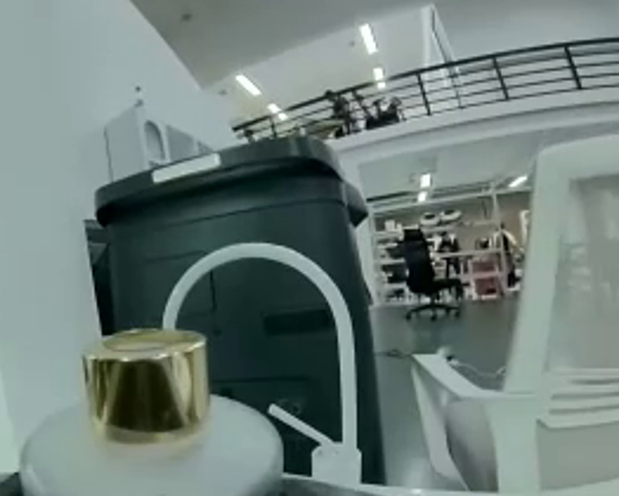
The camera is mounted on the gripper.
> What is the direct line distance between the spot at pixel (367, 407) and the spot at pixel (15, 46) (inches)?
39.6 in
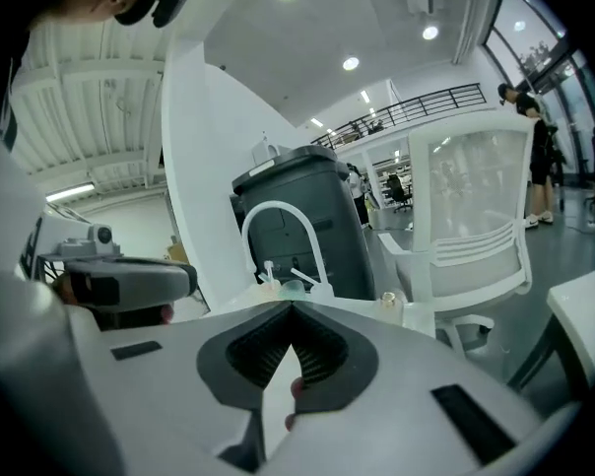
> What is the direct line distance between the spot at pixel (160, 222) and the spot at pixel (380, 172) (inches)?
262.0 in
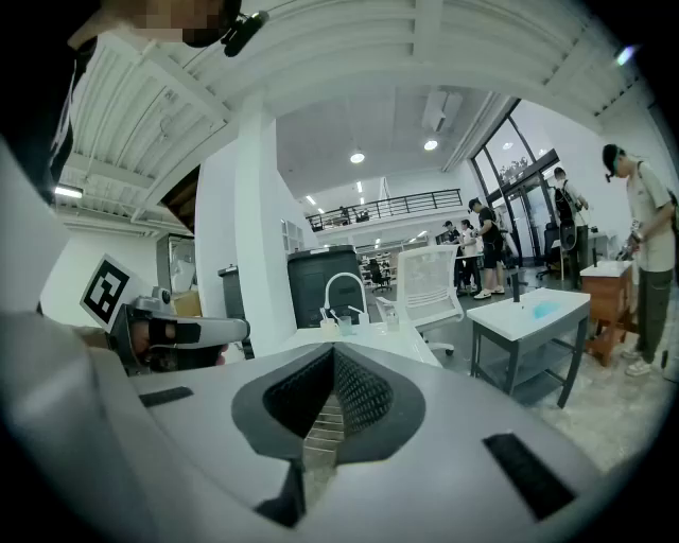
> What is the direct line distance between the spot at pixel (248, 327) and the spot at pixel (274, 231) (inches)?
36.1 in
